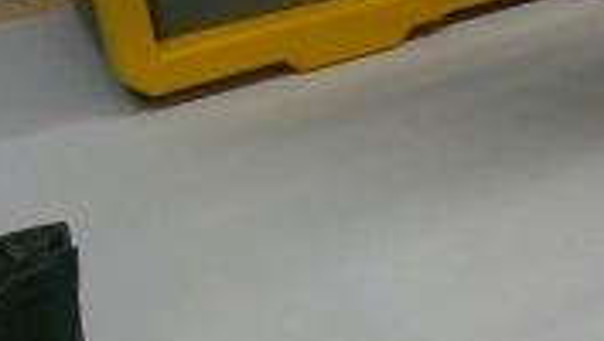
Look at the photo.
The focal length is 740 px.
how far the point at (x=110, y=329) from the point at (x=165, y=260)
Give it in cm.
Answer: 3.1
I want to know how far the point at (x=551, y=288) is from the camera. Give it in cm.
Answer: 21.8
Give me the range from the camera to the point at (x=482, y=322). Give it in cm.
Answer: 21.0
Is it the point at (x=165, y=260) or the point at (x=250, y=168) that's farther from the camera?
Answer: point at (x=250, y=168)
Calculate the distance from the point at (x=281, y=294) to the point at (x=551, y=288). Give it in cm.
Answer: 8.3
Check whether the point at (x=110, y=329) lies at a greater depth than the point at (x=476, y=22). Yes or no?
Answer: No.
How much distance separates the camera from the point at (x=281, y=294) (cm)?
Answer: 22.7
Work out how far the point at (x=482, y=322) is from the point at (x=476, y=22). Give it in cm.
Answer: 20.2
